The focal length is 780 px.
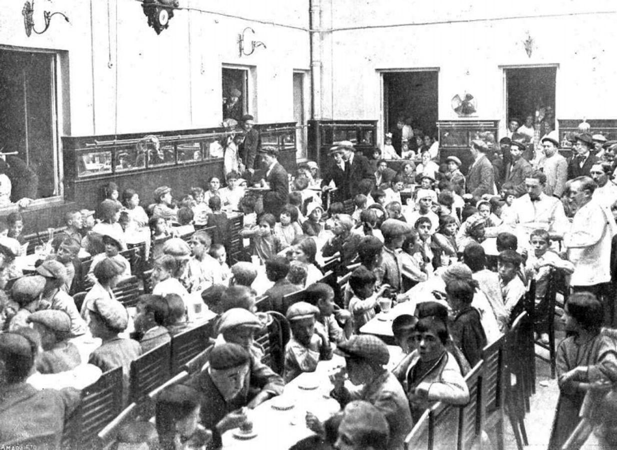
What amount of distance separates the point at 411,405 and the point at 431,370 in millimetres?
263

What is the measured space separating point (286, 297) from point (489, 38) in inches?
460

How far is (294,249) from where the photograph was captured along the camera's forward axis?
6945 millimetres

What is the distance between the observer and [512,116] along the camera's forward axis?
59.4 feet

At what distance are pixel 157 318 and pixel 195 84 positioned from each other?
8.66m

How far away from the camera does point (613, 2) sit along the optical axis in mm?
14523

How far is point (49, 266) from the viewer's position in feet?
18.8

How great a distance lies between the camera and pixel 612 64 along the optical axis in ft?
48.2

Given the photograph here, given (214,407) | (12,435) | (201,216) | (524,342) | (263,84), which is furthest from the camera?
(263,84)

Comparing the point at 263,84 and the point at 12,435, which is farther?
the point at 263,84

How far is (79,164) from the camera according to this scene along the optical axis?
10.5 meters

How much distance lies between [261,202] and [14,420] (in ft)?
26.0

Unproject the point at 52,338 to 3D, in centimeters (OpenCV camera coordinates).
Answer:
(-147, 65, 448)

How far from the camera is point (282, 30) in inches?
621

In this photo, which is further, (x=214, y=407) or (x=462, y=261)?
(x=462, y=261)

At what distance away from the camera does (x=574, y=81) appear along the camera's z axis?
15.1m

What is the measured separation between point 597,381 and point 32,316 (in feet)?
10.4

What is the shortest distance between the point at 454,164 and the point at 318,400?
26.9ft

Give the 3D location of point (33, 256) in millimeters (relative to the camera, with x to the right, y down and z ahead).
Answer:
(-2721, 310, 7707)

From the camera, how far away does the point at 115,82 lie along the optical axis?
11.3 m

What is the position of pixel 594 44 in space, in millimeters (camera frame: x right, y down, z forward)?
(5442, -3442, 14820)

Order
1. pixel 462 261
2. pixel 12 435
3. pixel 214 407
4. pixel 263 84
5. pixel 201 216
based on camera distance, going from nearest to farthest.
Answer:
pixel 12 435, pixel 214 407, pixel 462 261, pixel 201 216, pixel 263 84

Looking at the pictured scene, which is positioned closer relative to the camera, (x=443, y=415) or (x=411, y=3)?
(x=443, y=415)
